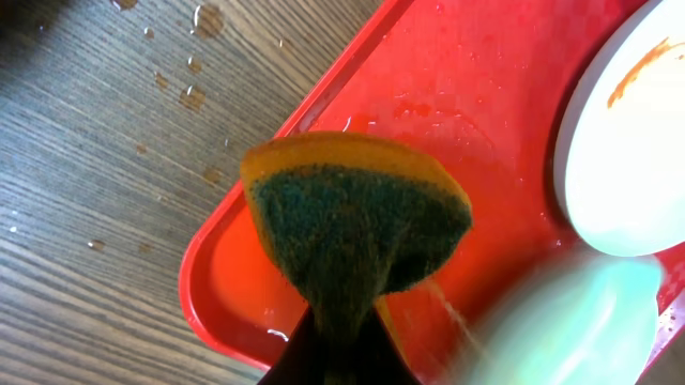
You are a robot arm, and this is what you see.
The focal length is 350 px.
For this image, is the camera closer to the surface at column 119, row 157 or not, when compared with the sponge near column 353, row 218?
No
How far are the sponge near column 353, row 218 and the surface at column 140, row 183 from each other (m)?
0.12 m
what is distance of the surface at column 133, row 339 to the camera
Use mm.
169 mm
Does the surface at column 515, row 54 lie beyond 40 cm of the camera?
No
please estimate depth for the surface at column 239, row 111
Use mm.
154 mm
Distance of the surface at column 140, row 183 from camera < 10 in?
Yes
